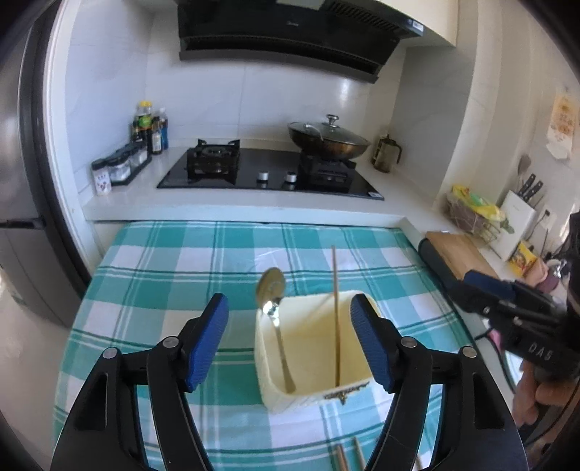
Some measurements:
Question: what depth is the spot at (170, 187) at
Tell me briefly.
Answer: Approximately 0.595 meters.

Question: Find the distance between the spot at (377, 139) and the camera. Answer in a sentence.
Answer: I'd say 1.072 meters.

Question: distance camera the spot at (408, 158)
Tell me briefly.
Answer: Somewhere near 0.912 meters.

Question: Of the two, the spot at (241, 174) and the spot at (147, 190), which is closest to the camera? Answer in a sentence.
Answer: I'd say the spot at (147, 190).

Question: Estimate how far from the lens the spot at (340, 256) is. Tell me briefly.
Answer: Roughly 0.554 meters.

